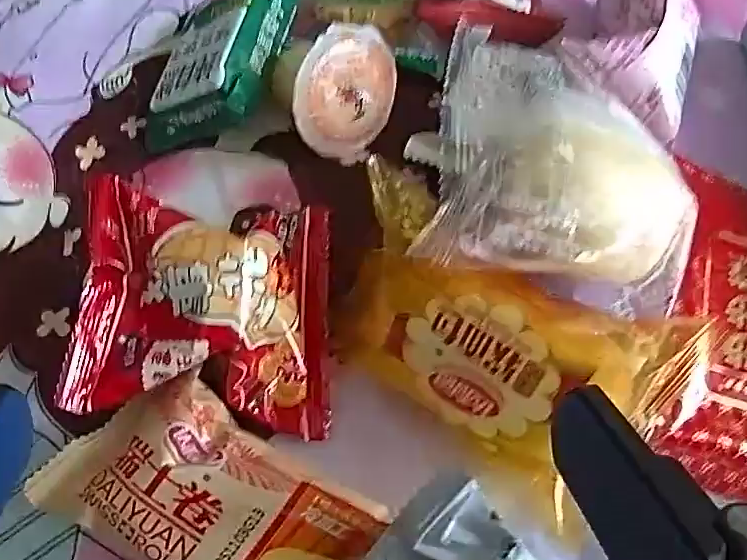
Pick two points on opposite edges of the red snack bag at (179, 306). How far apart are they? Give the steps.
Physical size ~ 7.0 cm
Opposite edges: (82, 292), (324, 329)
Size in the image = sqrt((324 - 82)**2 + (329 - 292)**2) = 245 px
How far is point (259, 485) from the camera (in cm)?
13.7
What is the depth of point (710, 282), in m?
0.165
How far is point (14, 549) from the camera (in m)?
0.160
